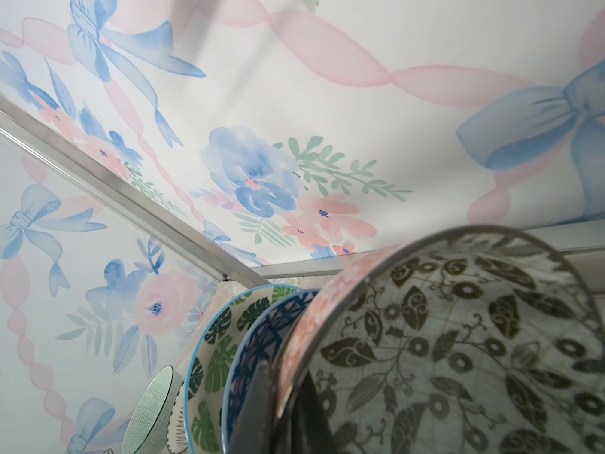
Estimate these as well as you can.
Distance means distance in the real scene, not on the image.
Point x=429, y=79 lies at a distance from point x=481, y=161 of about 73 millimeters.
Point x=565, y=193 lies at a distance from the vine bowl at pixel x=474, y=348 of about 161 millimeters.
Point x=144, y=303 lies at a distance from point x=81, y=15 of about 530 millimeters.
Point x=201, y=277 lies at a distance from point x=570, y=417 of about 703 millimeters.
For the vine bowl at pixel x=474, y=348 versus point x=429, y=79, closer to the camera is the vine bowl at pixel x=474, y=348.
The camera is separated from point x=201, y=277 by 718 millimeters.
Seen from the camera, point x=144, y=303 lies at a depth of 632 millimeters.
Between point x=570, y=417 and point x=481, y=161, the object deeper in the scene is point x=481, y=161.
